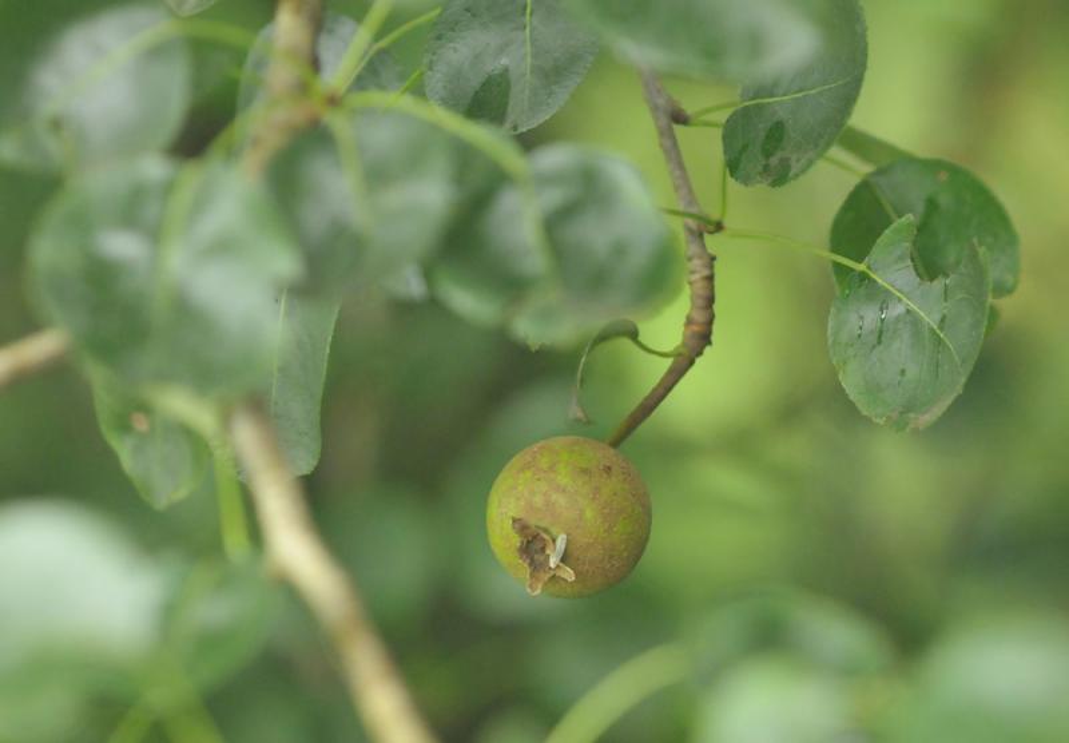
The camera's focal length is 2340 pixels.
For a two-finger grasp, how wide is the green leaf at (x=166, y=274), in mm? 38 millimetres
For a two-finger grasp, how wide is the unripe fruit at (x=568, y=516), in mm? 30 millimetres
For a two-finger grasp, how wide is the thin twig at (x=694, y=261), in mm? 4 millimetres
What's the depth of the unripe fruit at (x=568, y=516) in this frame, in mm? 437 millimetres
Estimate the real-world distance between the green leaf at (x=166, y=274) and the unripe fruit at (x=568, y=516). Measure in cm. 11.0 centimetres
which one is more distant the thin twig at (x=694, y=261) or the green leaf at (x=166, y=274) the thin twig
